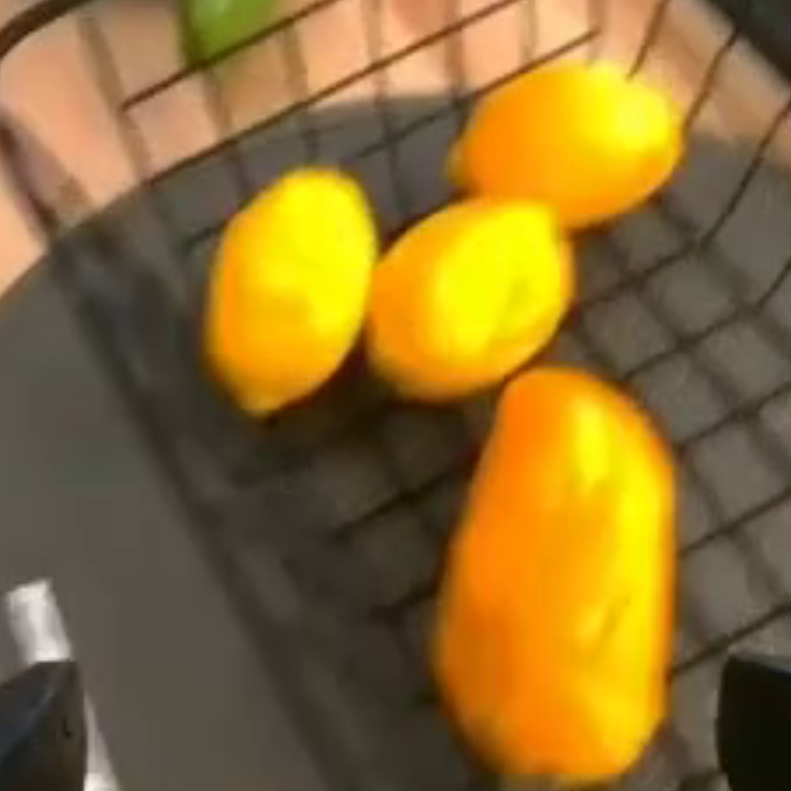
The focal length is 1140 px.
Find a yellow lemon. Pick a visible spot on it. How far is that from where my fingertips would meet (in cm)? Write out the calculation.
Where the fingertips would meet: at (414, 702), depth ≈ 10.9 cm
Yellow lemon: at (477, 274), depth ≈ 32.5 cm
Forward = object depth − fingertip depth = 32.5 − 10.9 = 21.6 cm
Right of the fingertips ≈ 3.9 cm
Down from the fingertips ≈ -8.5 cm
Total distance = √(forward² + right² + down²) = √(21.6² + 3.9² + (-8.5)²) = 23.5 cm
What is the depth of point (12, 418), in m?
0.385
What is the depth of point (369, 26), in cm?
44.0
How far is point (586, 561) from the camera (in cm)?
28.0
